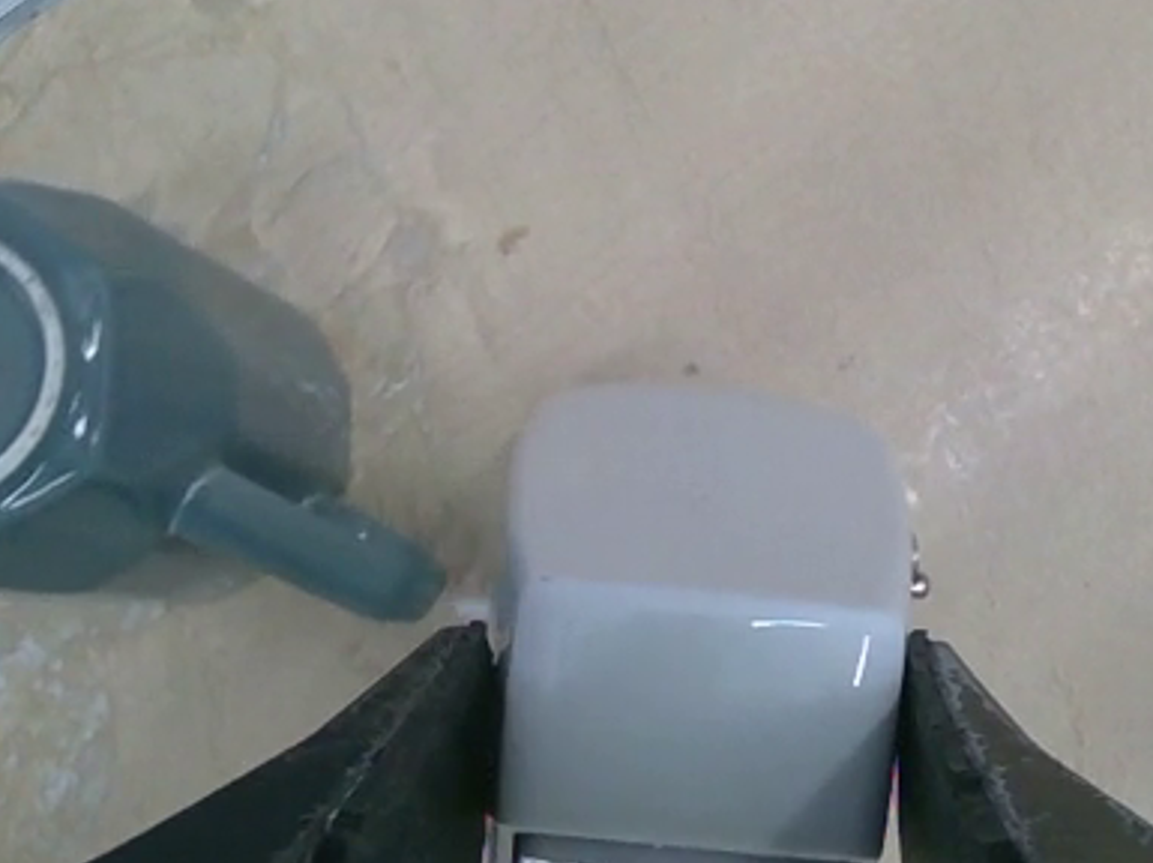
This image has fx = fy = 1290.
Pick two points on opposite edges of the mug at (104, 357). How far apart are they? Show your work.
Physical span ≈ 6.9 cm
Endpoints: (86, 589), (117, 207)
Apparent span = sqrt((117 - 86)^2 + (589 - 207)^2) = 383 px
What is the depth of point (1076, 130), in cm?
33.5
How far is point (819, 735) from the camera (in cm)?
12.5
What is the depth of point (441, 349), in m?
0.32
